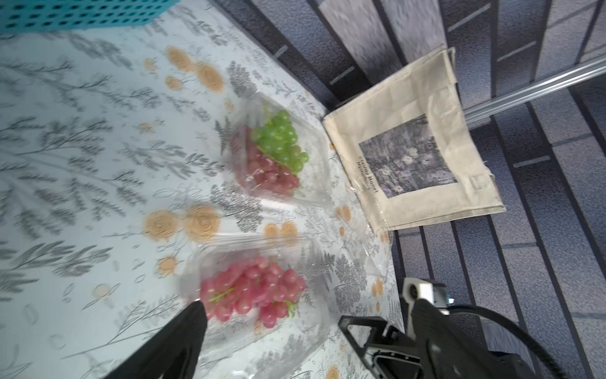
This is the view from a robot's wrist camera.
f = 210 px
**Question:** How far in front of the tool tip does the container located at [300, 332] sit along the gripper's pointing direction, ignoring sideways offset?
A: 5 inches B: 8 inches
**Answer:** A

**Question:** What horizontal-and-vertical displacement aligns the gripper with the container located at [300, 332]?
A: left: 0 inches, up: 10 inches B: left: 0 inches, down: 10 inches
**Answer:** B

